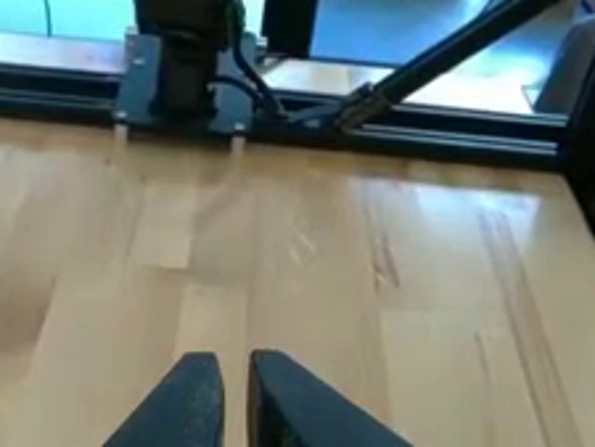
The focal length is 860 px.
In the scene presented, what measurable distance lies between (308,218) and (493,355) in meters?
0.187

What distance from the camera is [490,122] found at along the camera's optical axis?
0.856 metres

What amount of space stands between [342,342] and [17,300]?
233 millimetres

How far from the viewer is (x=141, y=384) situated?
0.548 m

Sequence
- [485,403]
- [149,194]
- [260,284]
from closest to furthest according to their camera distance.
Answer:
[485,403], [260,284], [149,194]

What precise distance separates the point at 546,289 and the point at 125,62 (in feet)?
1.500

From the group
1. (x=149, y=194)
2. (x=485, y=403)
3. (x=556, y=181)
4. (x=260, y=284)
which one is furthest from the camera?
(x=556, y=181)

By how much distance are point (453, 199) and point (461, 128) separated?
0.102 metres

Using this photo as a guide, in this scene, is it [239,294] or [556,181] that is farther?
[556,181]

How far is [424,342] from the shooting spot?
62.6 centimetres

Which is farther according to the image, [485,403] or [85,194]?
[85,194]

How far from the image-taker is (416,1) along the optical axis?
3.455 meters

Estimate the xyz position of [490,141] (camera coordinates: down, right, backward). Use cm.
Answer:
(-7.6, 17.4, -83.6)

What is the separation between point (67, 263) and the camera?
24.92 inches

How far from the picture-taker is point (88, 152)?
759 millimetres

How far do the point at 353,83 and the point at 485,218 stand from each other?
211 millimetres

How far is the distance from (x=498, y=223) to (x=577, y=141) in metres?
0.121

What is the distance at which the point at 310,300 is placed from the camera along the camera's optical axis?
64.4 cm

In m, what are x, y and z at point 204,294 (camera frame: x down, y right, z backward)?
(0.053, -0.069, -0.627)

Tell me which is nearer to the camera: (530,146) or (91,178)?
(91,178)

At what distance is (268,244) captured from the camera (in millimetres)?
690

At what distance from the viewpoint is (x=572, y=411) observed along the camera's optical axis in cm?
59.6

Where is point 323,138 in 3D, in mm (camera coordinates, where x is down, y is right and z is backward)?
(-78, 21, -811)
